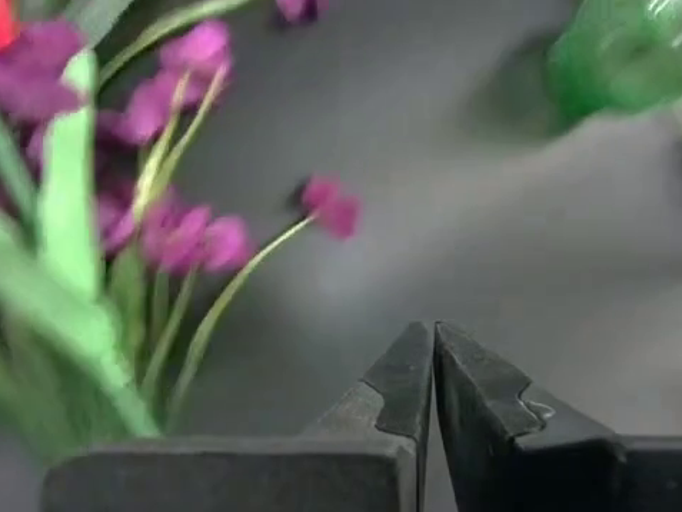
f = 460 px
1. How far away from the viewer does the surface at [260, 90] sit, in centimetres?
That's 21.0 centimetres.
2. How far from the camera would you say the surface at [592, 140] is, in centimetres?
27.3 centimetres or so.
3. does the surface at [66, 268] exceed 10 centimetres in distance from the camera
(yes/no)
yes
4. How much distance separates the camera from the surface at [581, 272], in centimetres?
26.6 centimetres.
